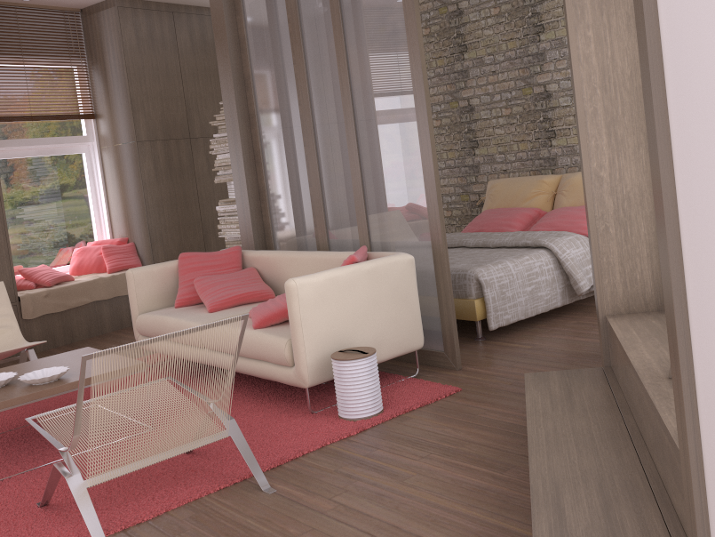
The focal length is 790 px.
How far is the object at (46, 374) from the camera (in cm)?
409.7
